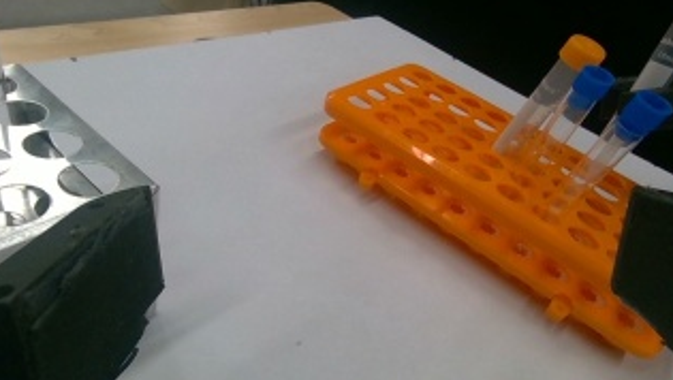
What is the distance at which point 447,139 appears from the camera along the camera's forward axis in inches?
11.83

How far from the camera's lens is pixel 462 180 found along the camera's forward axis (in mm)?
270

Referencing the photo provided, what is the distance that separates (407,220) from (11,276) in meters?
0.260

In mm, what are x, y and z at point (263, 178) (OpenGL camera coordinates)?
(-47, 8, -302)

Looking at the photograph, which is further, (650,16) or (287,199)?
(650,16)

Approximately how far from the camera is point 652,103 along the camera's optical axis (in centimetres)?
20.5

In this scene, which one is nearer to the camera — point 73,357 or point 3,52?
point 73,357

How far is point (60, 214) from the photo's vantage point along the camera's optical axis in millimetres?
143

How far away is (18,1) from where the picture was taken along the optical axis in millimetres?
1884

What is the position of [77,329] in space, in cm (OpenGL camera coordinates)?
(-3.6, -2.0, -6.5)

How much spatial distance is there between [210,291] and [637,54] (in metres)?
1.044

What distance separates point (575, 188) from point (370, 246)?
4.55 inches

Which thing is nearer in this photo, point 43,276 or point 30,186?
point 43,276

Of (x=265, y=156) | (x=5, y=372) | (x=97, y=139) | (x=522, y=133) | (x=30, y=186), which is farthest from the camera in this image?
(x=265, y=156)

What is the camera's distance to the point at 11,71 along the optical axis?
196 mm

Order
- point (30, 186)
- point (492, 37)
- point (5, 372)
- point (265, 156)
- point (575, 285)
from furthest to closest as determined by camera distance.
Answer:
point (492, 37) → point (265, 156) → point (575, 285) → point (30, 186) → point (5, 372)

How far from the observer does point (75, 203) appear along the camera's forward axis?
14.8cm

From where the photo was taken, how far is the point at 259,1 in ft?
6.072

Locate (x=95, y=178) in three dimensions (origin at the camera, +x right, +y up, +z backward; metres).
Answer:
(-0.083, 0.004, -0.159)

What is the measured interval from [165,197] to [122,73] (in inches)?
5.69

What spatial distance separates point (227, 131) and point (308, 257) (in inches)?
4.90

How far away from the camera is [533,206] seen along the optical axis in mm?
265

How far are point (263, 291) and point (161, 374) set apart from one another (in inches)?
2.46
